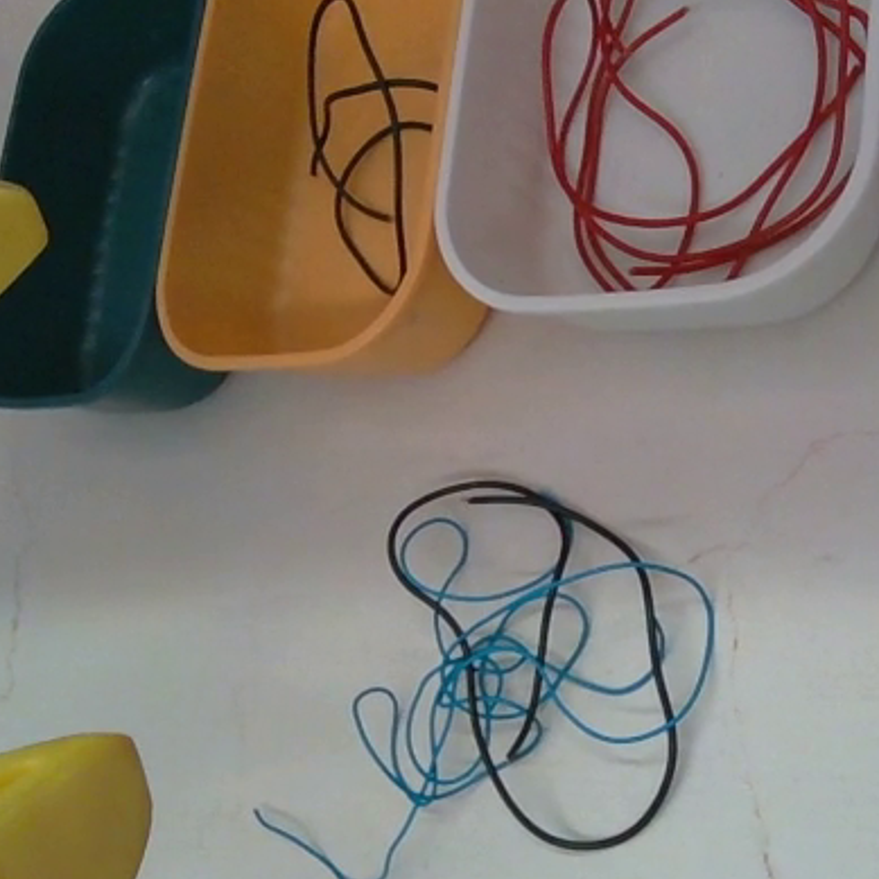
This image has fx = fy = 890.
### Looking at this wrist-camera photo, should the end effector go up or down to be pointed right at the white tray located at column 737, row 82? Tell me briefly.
Needs to go up.

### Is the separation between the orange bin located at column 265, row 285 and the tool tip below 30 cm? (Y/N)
N

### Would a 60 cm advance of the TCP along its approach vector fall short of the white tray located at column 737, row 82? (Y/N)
N

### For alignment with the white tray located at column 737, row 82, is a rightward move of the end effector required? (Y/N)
Y

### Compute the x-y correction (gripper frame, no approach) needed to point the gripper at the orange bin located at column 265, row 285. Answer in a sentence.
It's 16.4 cm to the left and 5.0 cm down in the gripper's frame.

